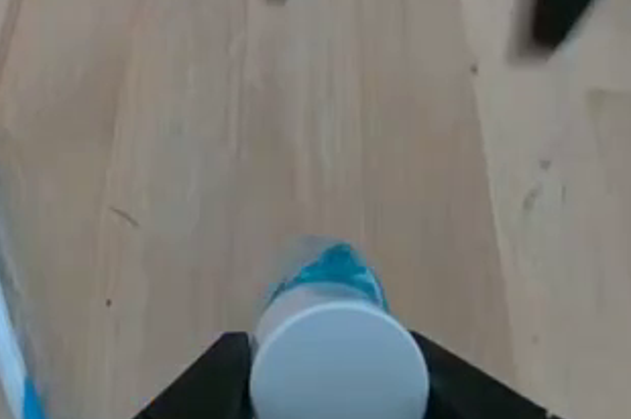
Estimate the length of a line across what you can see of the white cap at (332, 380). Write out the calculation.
Actual size ≈ 2.3 cm
Opposite edges: (251, 380), (428, 380)
Apparent size = 428 − 251 = 177 px
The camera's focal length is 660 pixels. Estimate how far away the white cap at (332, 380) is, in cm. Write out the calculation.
Distance = focal length × actual size ÷ apparent size = 660 × 2.3 ÷ 177 = 8.6 cm
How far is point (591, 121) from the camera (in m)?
0.263
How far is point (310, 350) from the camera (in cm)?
8.6
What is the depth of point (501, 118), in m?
0.260
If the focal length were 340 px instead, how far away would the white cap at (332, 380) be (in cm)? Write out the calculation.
Distance = focal length × actual size ÷ apparent size = 340 × 2.3 ÷ 177 = 4.4 cm
